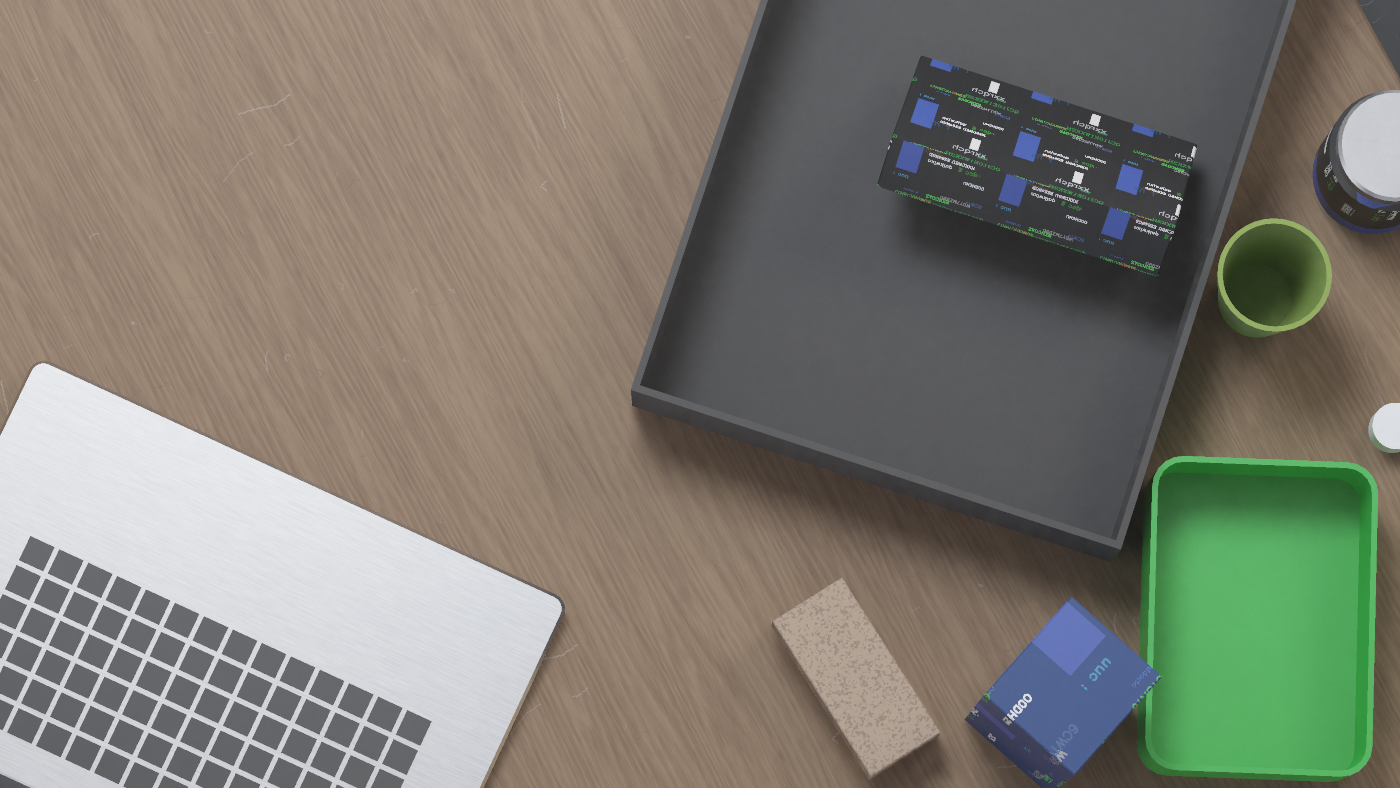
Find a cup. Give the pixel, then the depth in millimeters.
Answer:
(1272,278), 3083 millimeters

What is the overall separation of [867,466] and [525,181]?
0.282m

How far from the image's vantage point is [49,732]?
3.039 metres

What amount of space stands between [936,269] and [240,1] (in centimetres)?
45.0

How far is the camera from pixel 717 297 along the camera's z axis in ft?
10.114

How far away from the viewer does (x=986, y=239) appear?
10.129ft

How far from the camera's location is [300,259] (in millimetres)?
3089

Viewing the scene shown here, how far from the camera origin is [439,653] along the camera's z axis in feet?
9.994

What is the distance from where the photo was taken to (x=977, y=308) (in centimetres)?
308.2

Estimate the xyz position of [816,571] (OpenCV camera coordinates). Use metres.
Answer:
(0.069, 0.106, 3.065)

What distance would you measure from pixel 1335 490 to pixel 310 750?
628 millimetres

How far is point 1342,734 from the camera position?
10.004 ft

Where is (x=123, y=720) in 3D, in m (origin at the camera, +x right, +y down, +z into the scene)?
(-0.341, 0.193, 3.041)

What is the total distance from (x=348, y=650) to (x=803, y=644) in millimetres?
270

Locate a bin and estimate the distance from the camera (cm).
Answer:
[1258, 618], 305.8 cm

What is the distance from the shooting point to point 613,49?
3.105 metres
